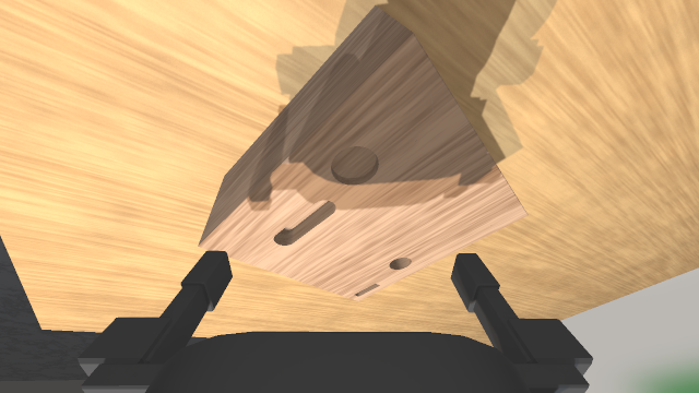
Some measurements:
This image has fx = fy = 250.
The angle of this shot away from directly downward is 45°.
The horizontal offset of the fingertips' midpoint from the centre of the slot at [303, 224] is 0.031 meters.
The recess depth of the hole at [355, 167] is 0.006 meters.
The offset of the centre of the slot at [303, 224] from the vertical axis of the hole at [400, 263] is 0.096 meters.
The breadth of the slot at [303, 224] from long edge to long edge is 0.014 meters.
